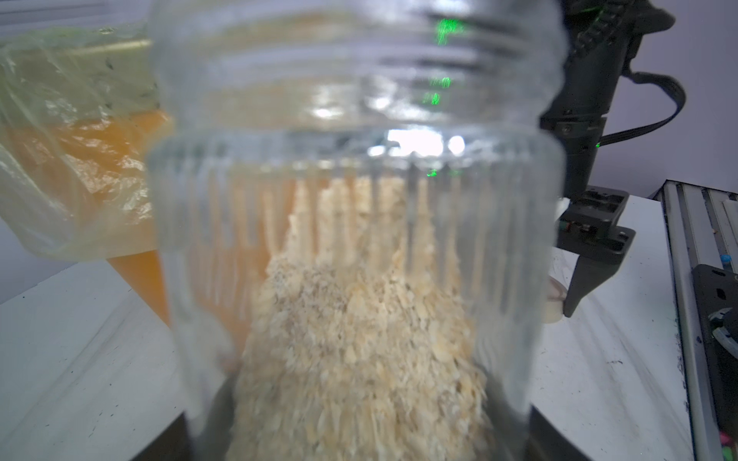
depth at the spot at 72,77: 10.3 cm.
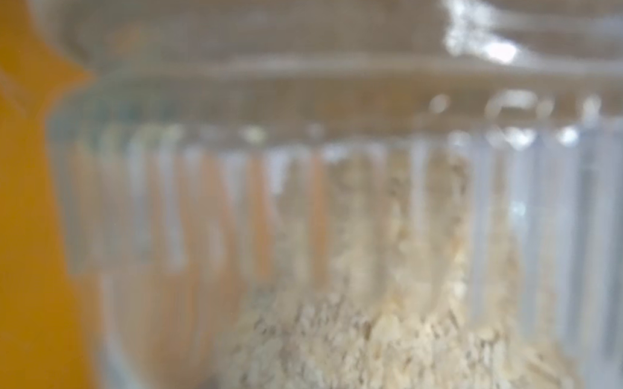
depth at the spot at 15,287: 15.5 cm.
